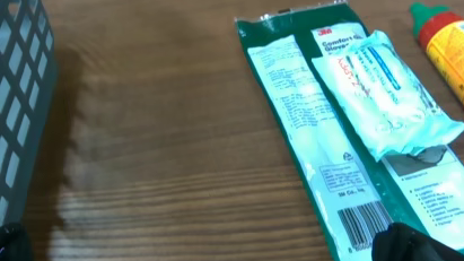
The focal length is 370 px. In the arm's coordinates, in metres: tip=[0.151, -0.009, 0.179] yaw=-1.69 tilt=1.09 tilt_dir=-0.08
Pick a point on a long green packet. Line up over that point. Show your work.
Long green packet: at (419, 190)
Going straight down, the gripper lands: below the image
Offset right in the image ≈ 0.152 m
Offset up in the image ≈ 0.091 m
Image right, in the arm's axes = (cos(yaw), sin(yaw)) = (cos(-1.69), sin(-1.69)) = (-0.119, -0.993)
Image up, in the arm's axes = (-sin(yaw), cos(yaw)) = (0.993, -0.119)
Move = offset right * image right + offset up * image up = 0.152 * (-0.119, -0.993) + 0.091 * (0.993, -0.119) = (0.072, -0.162) m
Target = tip + move = (0.151, -0.009) + (0.072, -0.162) = (0.223, -0.171) m
Distance to move = sqrt(0.072^2 + (-0.162)^2) = 0.177 m
Lined up before moving (within 0.02 m)? 0.177 >= 0.02, so no
